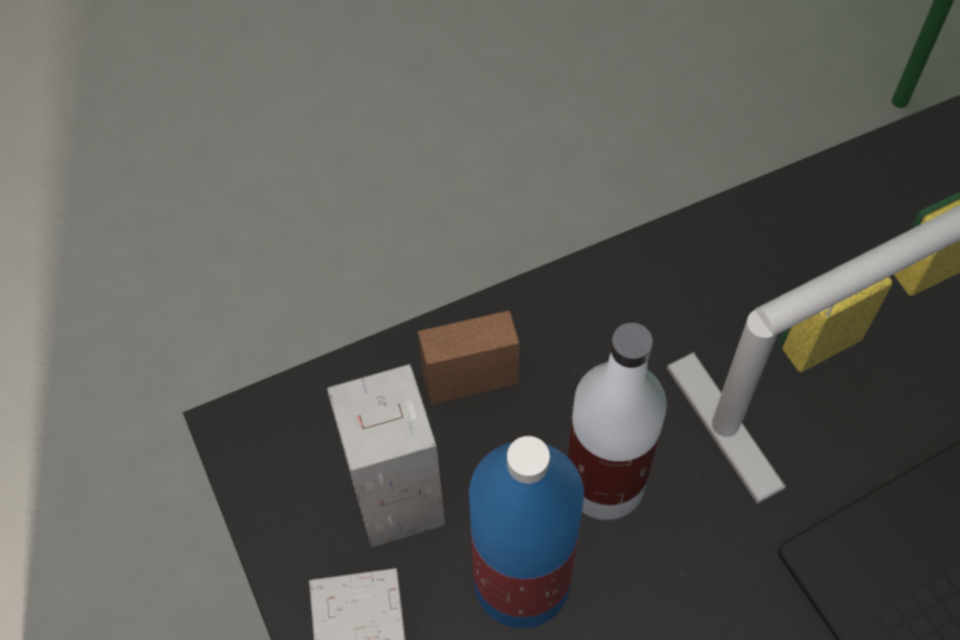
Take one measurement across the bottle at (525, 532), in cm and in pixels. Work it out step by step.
Physical size ≈ 8.3 cm
Edges: (471, 532), (578, 532)
Size in pixels = 578 − 471 = 107 px
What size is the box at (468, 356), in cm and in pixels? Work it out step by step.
Physical size ≈ 9.2 cm
Edges: (422, 368), (518, 345)
Size in pixels = √((518 − 422)² + (368 − 345)²) = 99 px
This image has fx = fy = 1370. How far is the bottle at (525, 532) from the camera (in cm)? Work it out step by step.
Distance = focal length × physical size / size in pixels = 1370 × 8.3 / 107 = 106.3 cm
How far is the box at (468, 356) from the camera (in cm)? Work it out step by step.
Distance = focal length × physical size / size in pixels = 1370 × 9.2 / 99 = 127.3 cm
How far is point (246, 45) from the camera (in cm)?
236.6
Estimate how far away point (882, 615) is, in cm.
122.2
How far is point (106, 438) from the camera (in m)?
2.033
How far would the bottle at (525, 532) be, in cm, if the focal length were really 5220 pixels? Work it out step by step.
Distance = focal length × physical size / size in pixels = 5220 × 8.3 / 107 = 404.9 cm
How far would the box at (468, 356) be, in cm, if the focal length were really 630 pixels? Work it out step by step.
Distance = focal length × physical size / size in pixels = 630 × 9.2 / 99 = 58.5 cm
